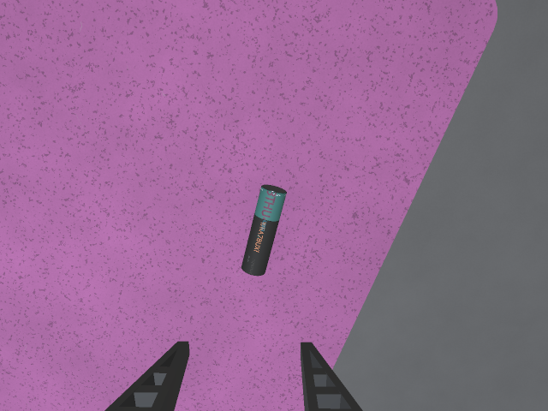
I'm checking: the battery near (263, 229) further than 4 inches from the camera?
yes
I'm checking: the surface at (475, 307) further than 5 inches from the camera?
yes
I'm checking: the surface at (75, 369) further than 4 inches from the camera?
yes
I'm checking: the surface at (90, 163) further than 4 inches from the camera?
yes
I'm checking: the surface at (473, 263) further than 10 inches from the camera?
no
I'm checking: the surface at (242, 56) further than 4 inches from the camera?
yes
